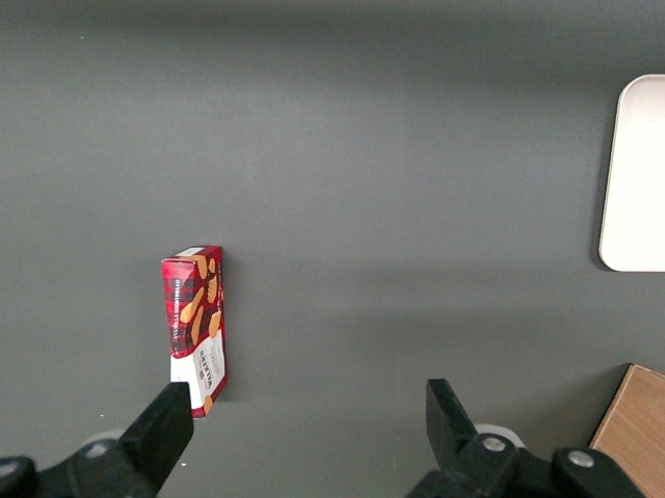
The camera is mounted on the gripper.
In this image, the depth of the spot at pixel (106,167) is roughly 523 millimetres.
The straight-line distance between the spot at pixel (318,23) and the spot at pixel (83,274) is 451 millimetres.
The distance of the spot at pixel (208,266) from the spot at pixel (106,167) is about 192 millimetres.
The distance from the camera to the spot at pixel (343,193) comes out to 533 millimetres.
